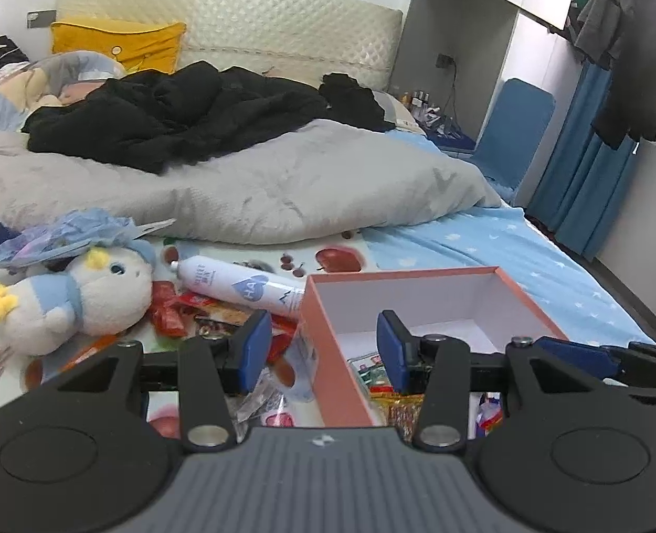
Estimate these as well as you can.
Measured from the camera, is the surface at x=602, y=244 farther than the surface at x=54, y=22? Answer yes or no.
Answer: Yes.
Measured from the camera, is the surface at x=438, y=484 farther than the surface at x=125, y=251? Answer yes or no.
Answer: No.
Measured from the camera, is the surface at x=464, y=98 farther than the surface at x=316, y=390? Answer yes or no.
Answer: Yes.
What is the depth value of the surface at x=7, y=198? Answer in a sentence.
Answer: It's 53.1 cm away.
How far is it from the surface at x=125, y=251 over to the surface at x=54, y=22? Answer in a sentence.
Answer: It's about 162.1 cm.
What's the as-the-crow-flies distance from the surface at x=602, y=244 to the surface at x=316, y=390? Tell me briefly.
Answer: About 243.9 cm apart.
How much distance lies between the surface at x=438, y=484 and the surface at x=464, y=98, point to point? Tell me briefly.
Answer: Roughly 235.5 cm in a straight line.
